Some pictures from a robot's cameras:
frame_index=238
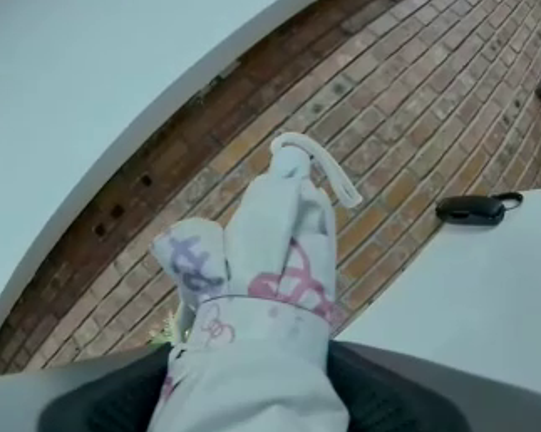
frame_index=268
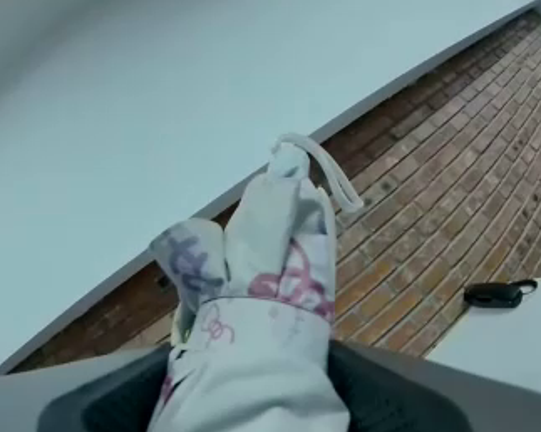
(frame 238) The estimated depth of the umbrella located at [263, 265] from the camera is 0.086 metres.
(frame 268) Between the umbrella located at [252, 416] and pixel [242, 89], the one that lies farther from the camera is pixel [242, 89].
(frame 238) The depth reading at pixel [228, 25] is 0.474 metres.
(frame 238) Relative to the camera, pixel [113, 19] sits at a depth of 0.470 metres.
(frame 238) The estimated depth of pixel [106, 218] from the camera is 0.599 metres.
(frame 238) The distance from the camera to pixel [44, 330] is 0.587 metres.
